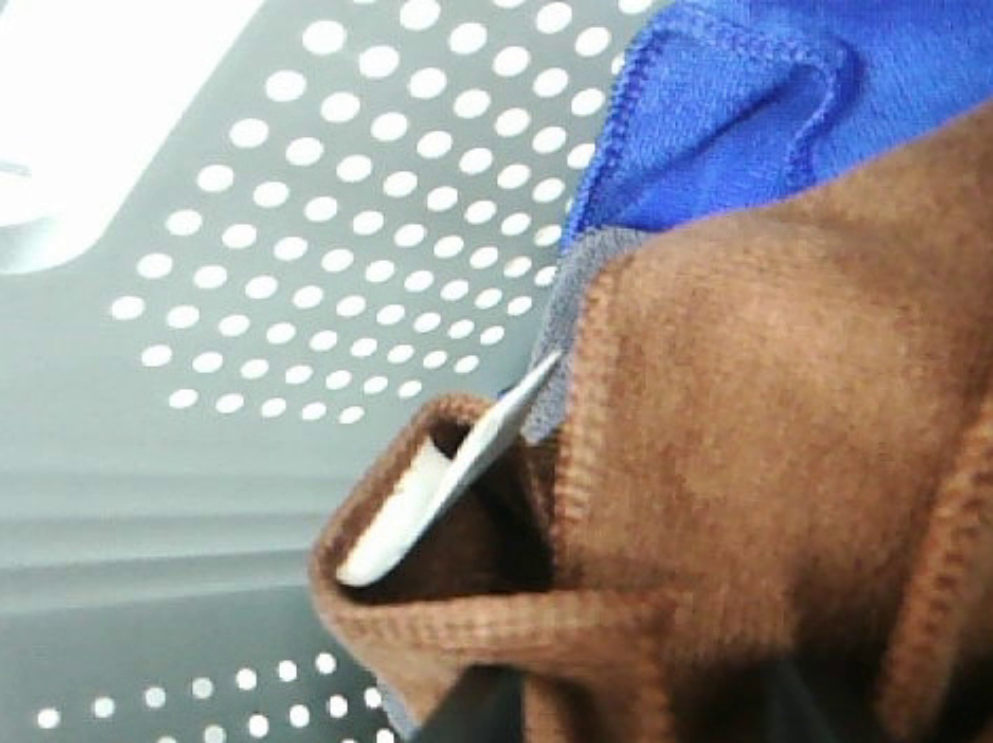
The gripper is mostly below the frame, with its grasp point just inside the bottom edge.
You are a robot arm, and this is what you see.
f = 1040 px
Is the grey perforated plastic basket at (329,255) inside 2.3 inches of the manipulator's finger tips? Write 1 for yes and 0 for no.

0

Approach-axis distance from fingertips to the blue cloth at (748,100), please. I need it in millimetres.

Approximately 100 millimetres

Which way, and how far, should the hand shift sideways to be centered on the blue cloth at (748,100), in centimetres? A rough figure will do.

Right by 2 centimetres

